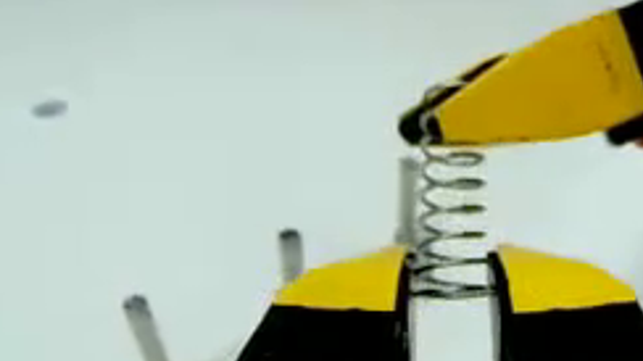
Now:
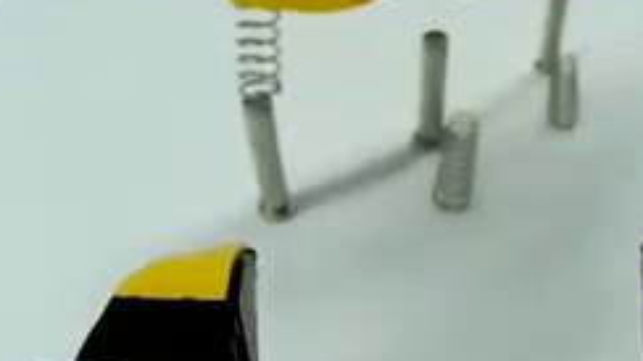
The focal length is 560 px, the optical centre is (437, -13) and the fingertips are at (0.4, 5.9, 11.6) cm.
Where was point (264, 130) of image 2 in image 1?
[146, 328]
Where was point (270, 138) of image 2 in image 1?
[152, 334]
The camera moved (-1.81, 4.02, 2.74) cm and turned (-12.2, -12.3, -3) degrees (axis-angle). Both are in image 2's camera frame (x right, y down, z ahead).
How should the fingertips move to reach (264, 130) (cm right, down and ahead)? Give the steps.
Match in image 1: (146, 328)
Lens distortion: too large to triangulate
Depth ≈ 19.0 cm
Right of the camera ≈ -6.2 cm
Down from the camera ≈ 5.2 cm
Offset = (right, down, depth) - fingertips = (-6.2, 5.2, 19.0) - (0.4, 5.9, 11.6) = (-6.6, -0.7, 7.4) cm
Would closing now pinch that exact spot? no
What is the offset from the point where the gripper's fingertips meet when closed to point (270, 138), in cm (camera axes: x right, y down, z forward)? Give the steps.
Match in image 1: (152, 334)
Lens distortion: too large to triangulate
Depth ≈ 19.3 cm
Right of the camera ≈ -6.1 cm
Down from the camera ≈ 5.5 cm
Offset = (right, down, depth) - fingertips = (-6.1, 5.5, 19.3) - (0.4, 5.9, 11.6) = (-6.5, -0.4, 7.7) cm
Would closing now pinch that exact spot? no
